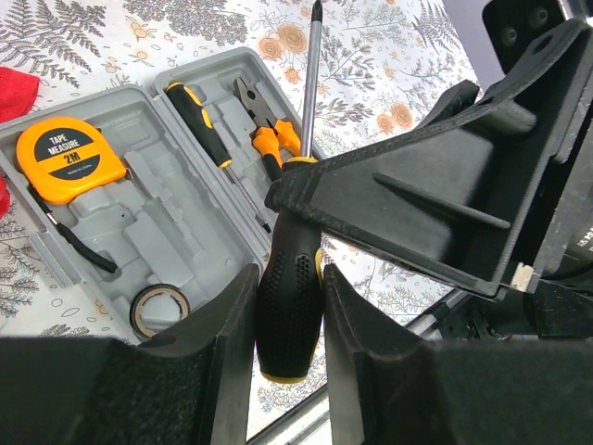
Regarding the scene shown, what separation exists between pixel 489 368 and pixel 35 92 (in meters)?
0.351

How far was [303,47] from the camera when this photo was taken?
439 mm

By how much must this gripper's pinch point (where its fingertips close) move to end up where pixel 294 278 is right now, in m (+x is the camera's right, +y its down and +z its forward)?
(0.002, -0.001, -0.023)

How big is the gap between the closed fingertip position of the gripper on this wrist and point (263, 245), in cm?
17.6

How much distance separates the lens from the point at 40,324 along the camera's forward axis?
0.813ft

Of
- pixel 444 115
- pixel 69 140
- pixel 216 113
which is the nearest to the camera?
pixel 444 115

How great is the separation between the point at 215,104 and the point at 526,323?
42.6 cm

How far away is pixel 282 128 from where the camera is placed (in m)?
0.362

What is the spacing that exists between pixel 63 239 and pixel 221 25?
0.278 meters

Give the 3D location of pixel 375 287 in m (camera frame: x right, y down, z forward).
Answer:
(0.087, 0.068, 0.405)

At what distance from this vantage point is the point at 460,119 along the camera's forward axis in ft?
0.412

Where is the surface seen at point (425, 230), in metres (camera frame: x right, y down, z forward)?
(0.046, 0.001, 0.131)

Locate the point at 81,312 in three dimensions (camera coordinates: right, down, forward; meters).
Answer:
(-0.159, 0.063, 0.261)

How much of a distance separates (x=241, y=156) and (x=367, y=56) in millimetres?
273

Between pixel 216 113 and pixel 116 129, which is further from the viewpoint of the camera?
pixel 216 113

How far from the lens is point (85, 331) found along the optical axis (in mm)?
260

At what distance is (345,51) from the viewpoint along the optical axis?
1.564 feet

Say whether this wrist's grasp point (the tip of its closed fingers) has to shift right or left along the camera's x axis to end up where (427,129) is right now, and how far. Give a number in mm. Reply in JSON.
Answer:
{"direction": "right", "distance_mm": 49}

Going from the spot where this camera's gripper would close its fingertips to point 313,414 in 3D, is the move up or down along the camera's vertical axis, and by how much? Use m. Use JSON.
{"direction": "down", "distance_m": 0.155}

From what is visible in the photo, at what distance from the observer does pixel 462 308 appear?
1.486 feet

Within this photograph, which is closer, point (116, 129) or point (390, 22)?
point (116, 129)

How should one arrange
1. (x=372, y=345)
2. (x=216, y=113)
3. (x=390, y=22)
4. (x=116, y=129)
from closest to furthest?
(x=372, y=345) < (x=116, y=129) < (x=216, y=113) < (x=390, y=22)

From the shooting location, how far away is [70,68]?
11.76 inches

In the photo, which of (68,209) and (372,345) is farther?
(68,209)

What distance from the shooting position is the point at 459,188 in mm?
132

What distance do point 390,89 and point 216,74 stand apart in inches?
10.30

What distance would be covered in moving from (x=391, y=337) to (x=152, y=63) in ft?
1.155
